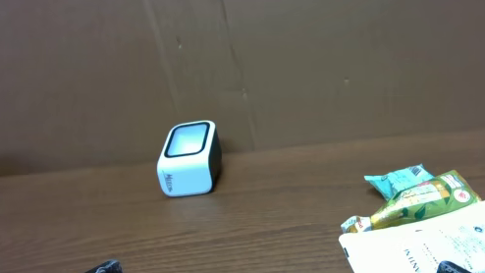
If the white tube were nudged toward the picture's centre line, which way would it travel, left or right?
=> left
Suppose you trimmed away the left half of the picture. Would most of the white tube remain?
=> yes
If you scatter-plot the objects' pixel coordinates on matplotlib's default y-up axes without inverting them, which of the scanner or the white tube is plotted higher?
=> the white tube
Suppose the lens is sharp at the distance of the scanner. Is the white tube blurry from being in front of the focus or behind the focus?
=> in front of the focus
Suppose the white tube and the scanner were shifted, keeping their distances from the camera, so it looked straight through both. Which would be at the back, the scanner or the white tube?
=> the scanner
